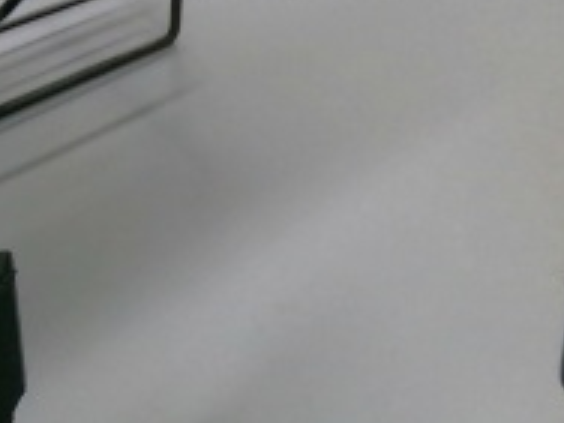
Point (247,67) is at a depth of 253 millimetres.
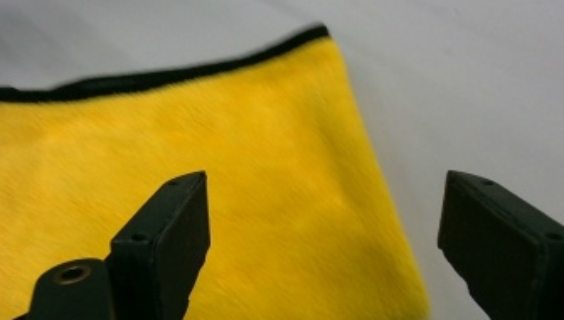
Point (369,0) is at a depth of 256 millimetres.
